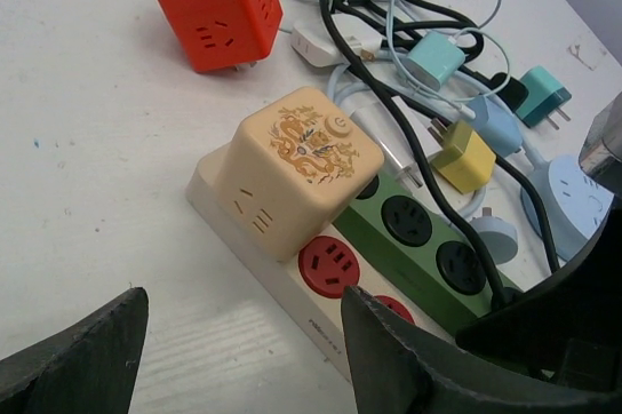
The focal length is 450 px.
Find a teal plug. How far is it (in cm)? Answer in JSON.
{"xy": [549, 94], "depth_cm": 41.6}
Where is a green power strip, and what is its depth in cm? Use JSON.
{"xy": [406, 240], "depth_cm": 27.2}
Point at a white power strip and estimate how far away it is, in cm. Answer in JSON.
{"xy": [317, 315], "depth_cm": 23.6}
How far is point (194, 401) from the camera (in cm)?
21.4
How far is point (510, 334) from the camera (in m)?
0.232
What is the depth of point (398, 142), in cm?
32.0
